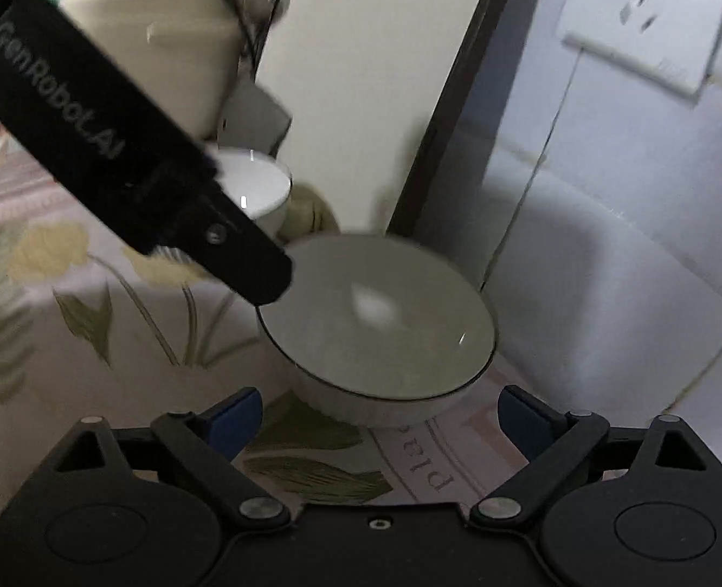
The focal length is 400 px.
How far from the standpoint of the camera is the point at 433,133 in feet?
0.728

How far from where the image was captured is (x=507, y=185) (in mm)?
242

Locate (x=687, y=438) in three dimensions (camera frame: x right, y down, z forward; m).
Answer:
(0.075, 0.033, 0.066)

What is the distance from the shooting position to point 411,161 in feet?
0.775

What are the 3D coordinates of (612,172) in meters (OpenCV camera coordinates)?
(0.135, -0.067, 0.182)

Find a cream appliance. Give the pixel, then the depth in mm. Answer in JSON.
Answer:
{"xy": [169, 45], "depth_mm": 331}

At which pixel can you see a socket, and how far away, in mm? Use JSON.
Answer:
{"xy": [651, 7], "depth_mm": 124}

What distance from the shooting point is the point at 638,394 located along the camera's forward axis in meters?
0.193

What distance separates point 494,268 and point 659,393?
0.139m

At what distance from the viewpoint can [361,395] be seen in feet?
0.490

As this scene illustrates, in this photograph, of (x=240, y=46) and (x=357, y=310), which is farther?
(x=240, y=46)

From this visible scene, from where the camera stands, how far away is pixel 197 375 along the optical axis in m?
0.210

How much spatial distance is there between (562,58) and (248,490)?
0.247 meters

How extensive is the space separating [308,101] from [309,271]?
17.8 centimetres

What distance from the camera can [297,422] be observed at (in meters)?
0.201

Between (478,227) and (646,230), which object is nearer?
(646,230)

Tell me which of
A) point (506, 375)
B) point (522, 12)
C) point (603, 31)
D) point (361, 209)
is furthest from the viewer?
point (361, 209)

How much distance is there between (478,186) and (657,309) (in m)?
0.143

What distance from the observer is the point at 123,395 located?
0.188 m
